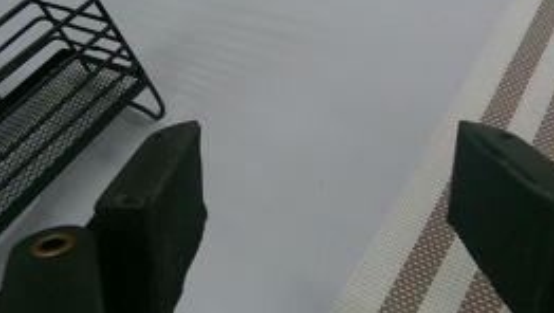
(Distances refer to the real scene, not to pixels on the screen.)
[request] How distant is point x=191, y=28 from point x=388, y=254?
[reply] 210 millimetres
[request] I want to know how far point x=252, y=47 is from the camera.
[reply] 279 millimetres
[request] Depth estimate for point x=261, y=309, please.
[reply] 177 millimetres
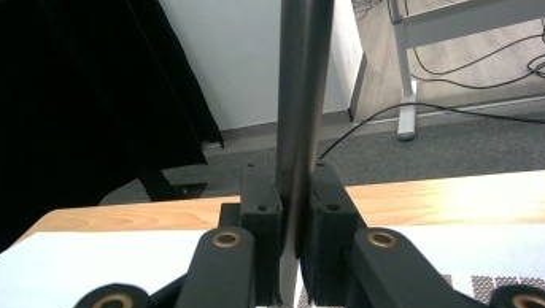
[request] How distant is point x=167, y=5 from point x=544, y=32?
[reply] 1921 millimetres
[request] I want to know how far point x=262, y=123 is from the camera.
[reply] 1981 millimetres
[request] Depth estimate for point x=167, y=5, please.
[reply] 1724 millimetres
